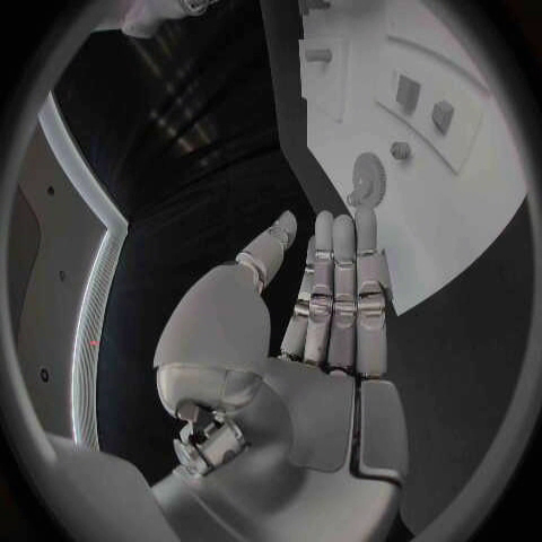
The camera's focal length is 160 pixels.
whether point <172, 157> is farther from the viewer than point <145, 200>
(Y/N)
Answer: N
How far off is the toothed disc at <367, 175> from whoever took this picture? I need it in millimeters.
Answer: Approximately 160 mm
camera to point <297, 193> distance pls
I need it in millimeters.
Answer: Approximately 1014 mm
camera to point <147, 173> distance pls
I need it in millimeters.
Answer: Approximately 1099 mm
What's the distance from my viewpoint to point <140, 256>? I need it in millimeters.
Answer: Approximately 1085 mm
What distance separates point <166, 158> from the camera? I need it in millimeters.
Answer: Approximately 1085 mm
